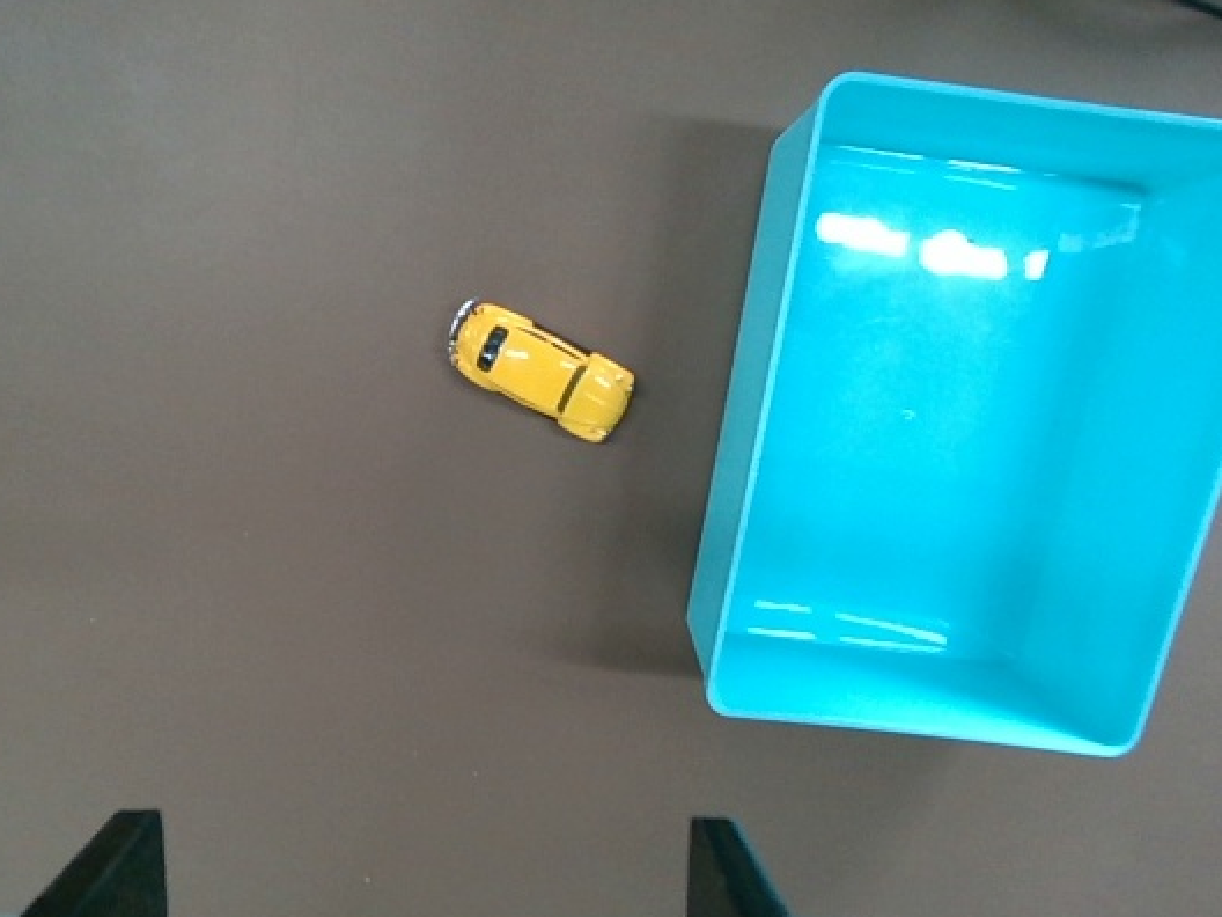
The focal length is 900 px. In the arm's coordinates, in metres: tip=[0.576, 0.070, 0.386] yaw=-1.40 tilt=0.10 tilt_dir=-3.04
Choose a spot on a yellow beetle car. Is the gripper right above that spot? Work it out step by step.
Yellow beetle car: pixel (501, 350)
Where the gripper would land: (473, 469)
Error right in the picture ≈ 0.017 m
Error up in the picture ≈ 0.073 m
Picture right, in the arm's axes = (cos(yaw), sin(yaw)) = (cos(-1.40), sin(-1.40)) = (0.170, -0.985)
Picture up, in the arm's axes = (-sin(yaw), cos(yaw)) = (0.985, 0.170)
Move = error right * picture right + error up * picture up = 0.017 * (0.170, -0.985) + 0.073 * (0.985, 0.170) = (0.075, -0.004) m
Goal = tip + move = (0.576, 0.070) + (0.075, -0.004) = (0.651, 0.066) m
Length of the move = sqrt(0.075^2 + (-0.004)^2) = 0.075 m
Lined up (within 0.02 m)? 0.075 >= 0.02, so no
